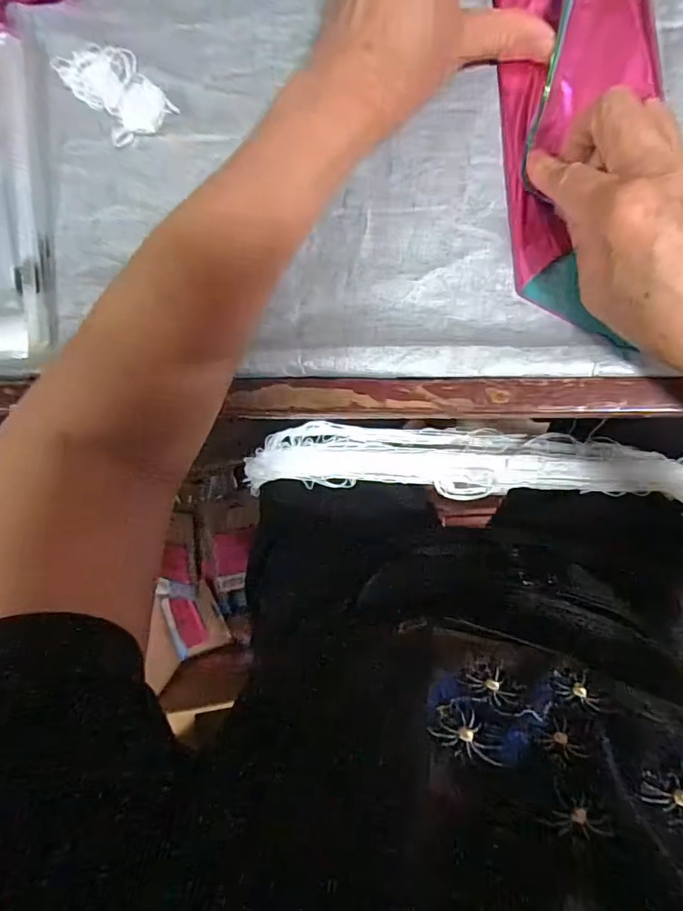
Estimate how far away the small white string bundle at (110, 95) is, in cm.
30.9
